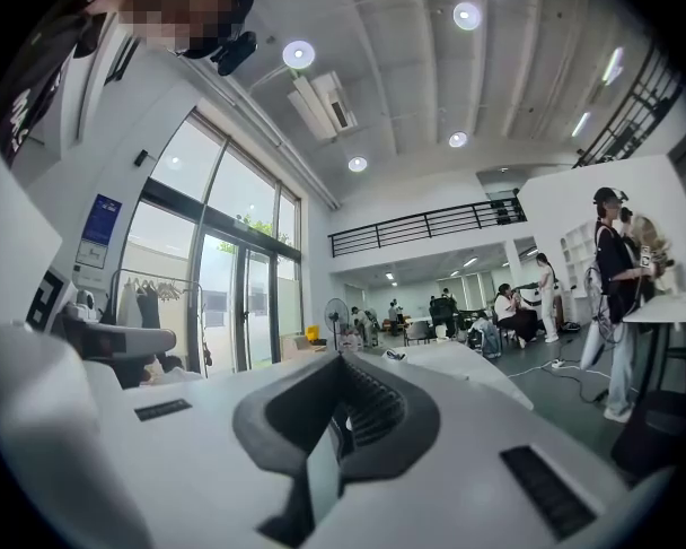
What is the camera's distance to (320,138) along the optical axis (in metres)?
3.41

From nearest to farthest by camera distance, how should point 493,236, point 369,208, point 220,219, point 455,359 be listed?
point 455,359 → point 220,219 → point 493,236 → point 369,208

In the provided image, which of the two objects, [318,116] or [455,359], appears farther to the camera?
[318,116]

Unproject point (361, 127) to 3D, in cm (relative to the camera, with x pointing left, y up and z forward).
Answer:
(-50.8, 409.0, 378.7)

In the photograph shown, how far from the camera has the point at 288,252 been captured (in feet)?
12.45

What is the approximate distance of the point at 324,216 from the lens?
5.34 metres

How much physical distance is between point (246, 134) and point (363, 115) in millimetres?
3034

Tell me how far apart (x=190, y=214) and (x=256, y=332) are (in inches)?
84.05

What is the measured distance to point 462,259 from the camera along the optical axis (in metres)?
5.15

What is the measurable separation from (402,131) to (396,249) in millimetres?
3583

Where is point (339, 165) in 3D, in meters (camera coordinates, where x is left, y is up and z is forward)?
(0.140, 3.620, 5.048)

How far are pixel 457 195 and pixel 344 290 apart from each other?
4.78 metres

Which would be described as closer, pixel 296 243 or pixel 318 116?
pixel 318 116

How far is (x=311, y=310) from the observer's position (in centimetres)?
396.4

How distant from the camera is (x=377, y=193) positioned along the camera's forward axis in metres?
5.12

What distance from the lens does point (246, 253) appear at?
273.1cm

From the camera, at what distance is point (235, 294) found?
243.4 cm

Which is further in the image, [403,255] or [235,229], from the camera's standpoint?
[403,255]

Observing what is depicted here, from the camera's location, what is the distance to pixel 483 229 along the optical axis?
366.1cm

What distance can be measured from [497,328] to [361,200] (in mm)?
4985

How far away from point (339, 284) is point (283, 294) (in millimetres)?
2393

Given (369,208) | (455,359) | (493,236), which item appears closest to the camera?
(455,359)

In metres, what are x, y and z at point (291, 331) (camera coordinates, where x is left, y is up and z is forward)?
(1.126, -1.256, 3.572)
